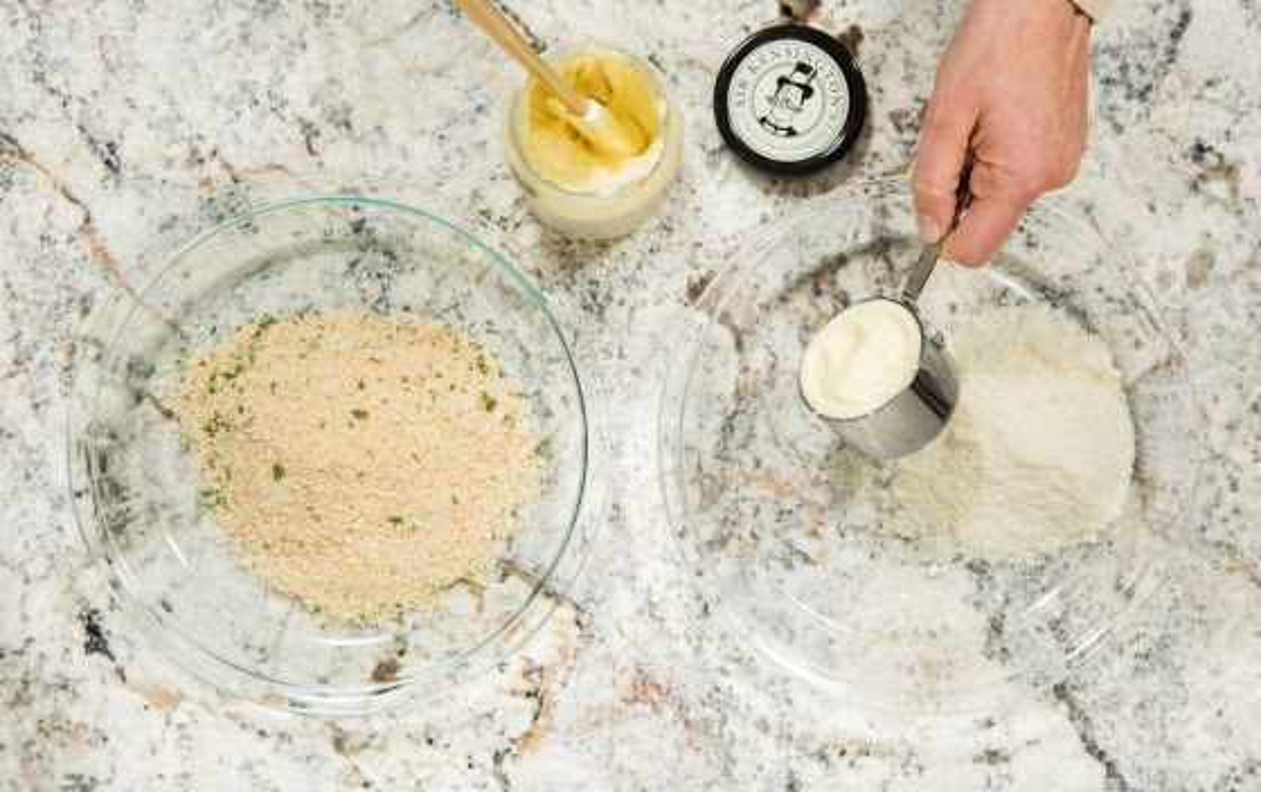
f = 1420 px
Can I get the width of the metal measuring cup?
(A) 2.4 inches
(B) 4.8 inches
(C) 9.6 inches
(A) 2.4 inches
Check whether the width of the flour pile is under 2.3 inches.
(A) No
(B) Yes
(A) No
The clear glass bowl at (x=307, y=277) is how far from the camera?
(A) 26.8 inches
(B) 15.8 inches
(A) 26.8 inches
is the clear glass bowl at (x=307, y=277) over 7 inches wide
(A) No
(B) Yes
(B) Yes
